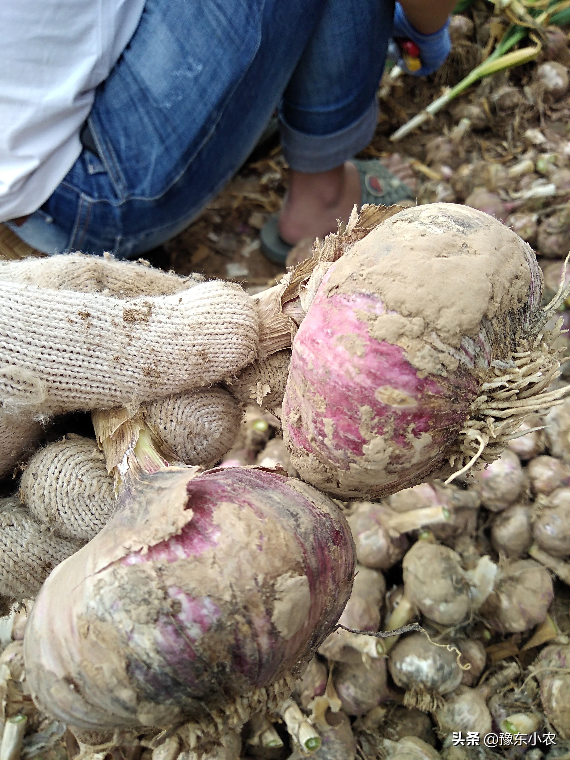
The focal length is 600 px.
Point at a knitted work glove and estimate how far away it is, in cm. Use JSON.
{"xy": [87, 477], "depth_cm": 15.5}
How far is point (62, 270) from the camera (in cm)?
16.1
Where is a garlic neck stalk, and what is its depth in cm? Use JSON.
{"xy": [130, 444], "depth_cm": 15.2}
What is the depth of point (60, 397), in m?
0.147
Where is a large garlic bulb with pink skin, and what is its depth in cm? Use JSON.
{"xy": [191, 601], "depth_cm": 11.8}
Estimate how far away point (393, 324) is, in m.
0.123
